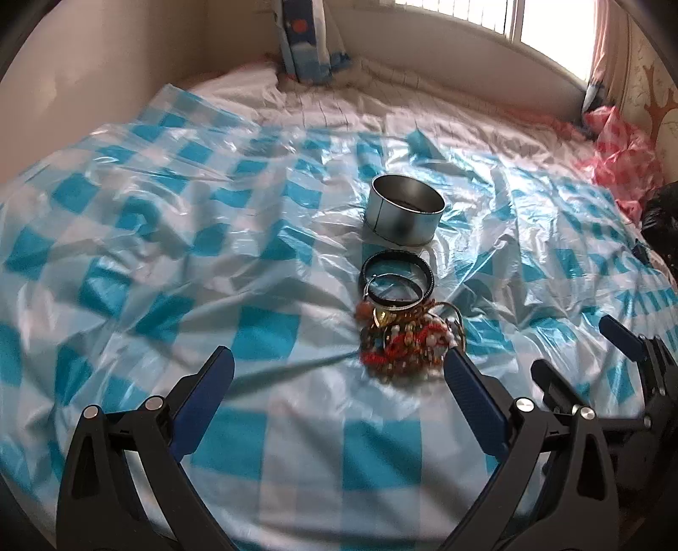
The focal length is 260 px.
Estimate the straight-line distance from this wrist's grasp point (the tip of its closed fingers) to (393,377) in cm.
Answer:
9.3

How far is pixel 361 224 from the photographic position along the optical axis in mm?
327

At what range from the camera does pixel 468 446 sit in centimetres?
14.7

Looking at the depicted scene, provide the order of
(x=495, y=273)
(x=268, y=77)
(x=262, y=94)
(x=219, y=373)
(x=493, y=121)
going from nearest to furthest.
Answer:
(x=219, y=373) → (x=495, y=273) → (x=262, y=94) → (x=268, y=77) → (x=493, y=121)

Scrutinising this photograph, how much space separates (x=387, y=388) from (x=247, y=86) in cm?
78.5

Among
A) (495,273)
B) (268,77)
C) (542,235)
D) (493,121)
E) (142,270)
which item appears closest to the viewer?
(142,270)

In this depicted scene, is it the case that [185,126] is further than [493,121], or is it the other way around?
[493,121]

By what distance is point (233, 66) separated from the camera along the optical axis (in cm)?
79.0

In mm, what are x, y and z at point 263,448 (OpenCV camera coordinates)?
(-52, 124, 153)

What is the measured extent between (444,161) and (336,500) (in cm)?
57.2

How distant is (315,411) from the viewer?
0.567 ft

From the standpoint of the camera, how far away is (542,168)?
1.950ft

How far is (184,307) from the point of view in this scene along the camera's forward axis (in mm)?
225

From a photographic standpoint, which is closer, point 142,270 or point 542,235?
point 142,270

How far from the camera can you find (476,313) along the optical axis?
0.25 metres

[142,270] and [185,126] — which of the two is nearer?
[142,270]

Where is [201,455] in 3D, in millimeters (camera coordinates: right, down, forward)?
(-101, 134, 142)

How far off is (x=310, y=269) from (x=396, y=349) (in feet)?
0.38

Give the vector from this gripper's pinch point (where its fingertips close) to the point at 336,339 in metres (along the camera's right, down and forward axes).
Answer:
(0.000, 0.020, 0.092)

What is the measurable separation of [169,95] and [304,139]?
1.141ft

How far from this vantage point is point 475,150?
0.58 m

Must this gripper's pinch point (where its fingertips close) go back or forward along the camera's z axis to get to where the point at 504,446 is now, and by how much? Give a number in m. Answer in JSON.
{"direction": "back", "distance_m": 0.077}

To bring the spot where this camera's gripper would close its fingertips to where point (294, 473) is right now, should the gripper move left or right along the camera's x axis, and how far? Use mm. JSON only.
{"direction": "left", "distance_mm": 29}

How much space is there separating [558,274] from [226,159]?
1.949 feet

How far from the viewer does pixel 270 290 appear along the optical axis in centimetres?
24.1

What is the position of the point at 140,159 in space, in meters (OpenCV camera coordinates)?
(-0.304, -0.180, 0.288)

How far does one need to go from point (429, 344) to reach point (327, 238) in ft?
0.54
